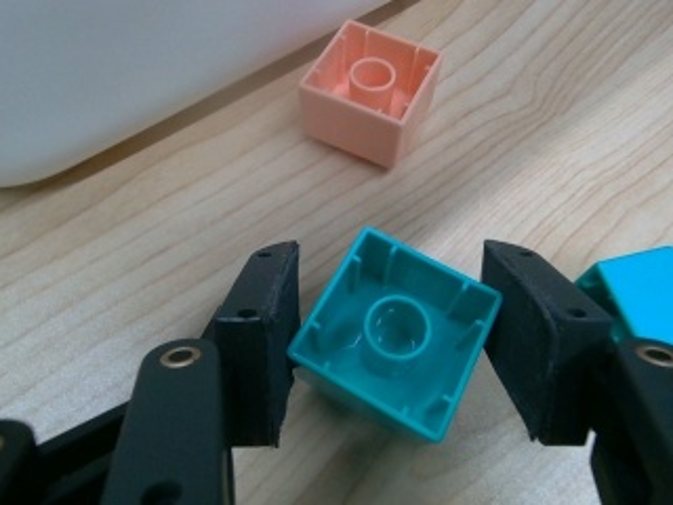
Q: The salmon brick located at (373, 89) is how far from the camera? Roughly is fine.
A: The camera is 127 mm from the salmon brick located at (373, 89).
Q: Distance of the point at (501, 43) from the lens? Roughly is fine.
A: The depth is 170 mm.
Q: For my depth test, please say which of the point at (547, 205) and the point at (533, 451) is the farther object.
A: I'd go with the point at (547, 205).
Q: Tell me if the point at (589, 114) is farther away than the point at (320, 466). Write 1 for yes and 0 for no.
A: 1
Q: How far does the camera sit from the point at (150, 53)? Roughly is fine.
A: I'd estimate 117 mm.
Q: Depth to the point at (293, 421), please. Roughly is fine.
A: Estimated at 108 mm.
